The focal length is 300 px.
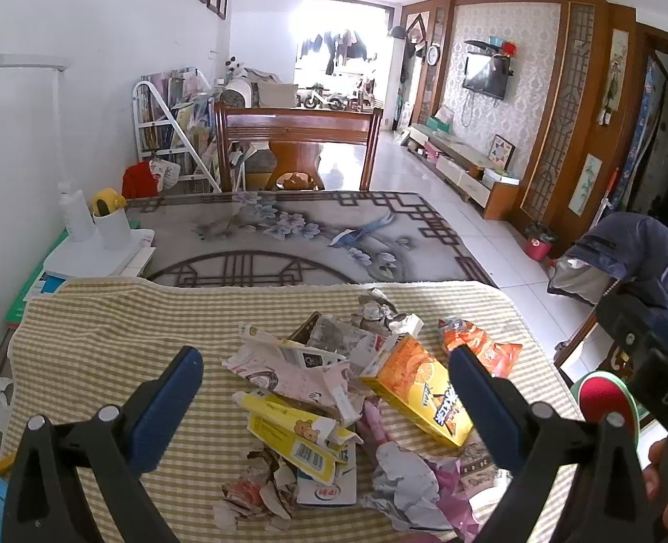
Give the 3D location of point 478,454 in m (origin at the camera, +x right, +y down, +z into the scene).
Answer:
(0.152, 0.193, 0.248)

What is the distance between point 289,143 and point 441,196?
2.337 metres

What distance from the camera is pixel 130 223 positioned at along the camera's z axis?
0.529 m

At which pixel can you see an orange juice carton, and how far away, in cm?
(419,399), 25.5 cm

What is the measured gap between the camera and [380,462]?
21.3 cm

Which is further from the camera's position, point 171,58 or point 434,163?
point 434,163

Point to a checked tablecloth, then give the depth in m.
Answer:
[98,338], 0.289 m

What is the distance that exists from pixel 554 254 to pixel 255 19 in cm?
379.9

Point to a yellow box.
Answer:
[289, 433]

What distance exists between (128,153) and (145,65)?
14.91 inches

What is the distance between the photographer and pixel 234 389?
1.011ft

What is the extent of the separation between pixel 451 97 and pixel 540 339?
3.150 metres

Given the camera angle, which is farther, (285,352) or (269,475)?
(285,352)

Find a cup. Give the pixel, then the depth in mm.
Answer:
[113, 228], 386 mm

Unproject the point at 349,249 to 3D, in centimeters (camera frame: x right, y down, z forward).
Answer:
(2.8, -4.0, 54.5)

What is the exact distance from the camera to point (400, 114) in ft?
14.489

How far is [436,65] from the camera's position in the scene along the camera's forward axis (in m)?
3.227

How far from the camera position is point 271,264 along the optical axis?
48.8cm

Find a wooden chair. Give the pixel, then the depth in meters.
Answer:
(297,151), 0.704 meters

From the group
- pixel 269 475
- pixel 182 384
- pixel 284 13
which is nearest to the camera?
pixel 182 384

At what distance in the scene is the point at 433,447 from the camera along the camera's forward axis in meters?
0.276

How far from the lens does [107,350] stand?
11.16 inches

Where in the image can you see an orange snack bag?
(481,350)
